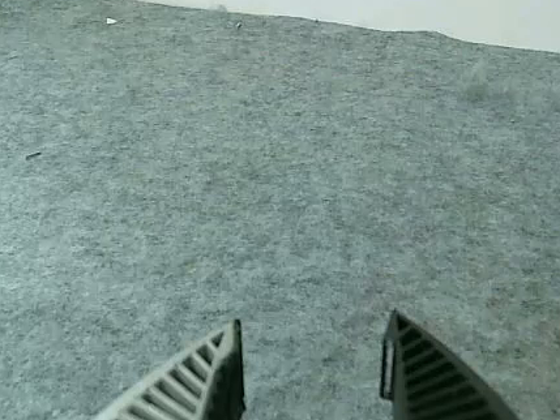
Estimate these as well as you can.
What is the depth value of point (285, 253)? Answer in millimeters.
277 mm

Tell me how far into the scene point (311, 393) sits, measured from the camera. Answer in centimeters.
22.2 cm

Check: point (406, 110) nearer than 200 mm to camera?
nope

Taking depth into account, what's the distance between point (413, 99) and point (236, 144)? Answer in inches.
4.6 in

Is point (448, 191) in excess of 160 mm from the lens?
yep

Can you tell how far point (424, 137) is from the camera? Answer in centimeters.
34.0 cm

